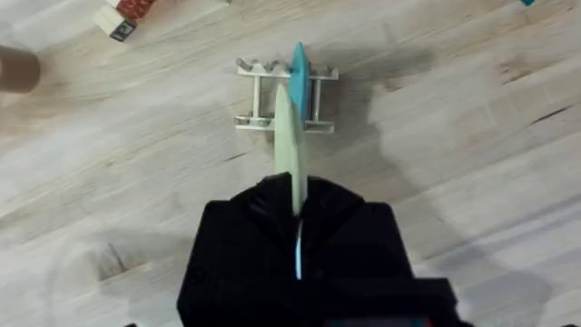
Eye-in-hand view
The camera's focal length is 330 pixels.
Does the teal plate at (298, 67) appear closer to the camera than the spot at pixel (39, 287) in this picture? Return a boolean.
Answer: True
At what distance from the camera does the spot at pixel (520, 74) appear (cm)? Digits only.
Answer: 41.6
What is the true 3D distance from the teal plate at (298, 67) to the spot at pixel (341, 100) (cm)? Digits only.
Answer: 10.1
